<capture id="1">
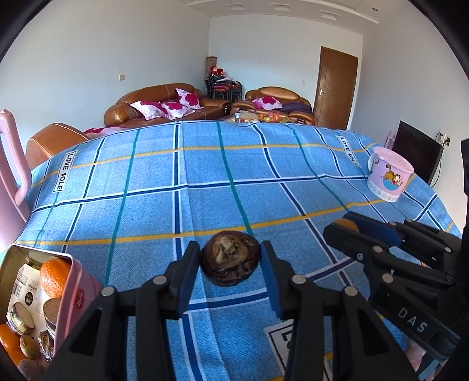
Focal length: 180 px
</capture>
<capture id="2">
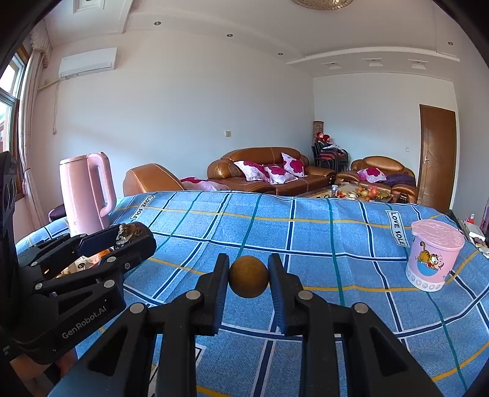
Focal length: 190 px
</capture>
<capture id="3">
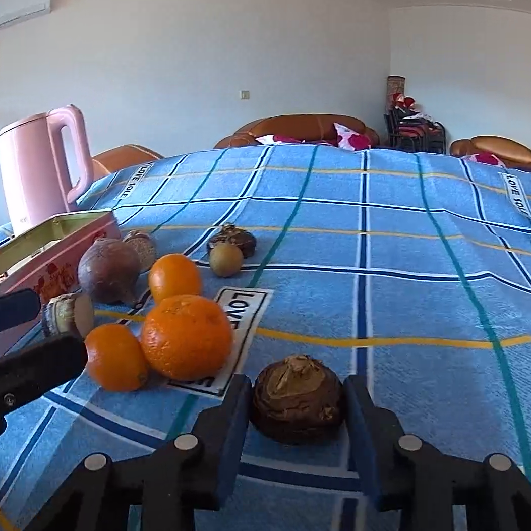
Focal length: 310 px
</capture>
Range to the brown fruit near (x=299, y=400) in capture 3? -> 0.103 m.
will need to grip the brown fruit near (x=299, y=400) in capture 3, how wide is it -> 0.032 m.
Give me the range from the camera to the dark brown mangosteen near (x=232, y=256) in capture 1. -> 0.105 m.
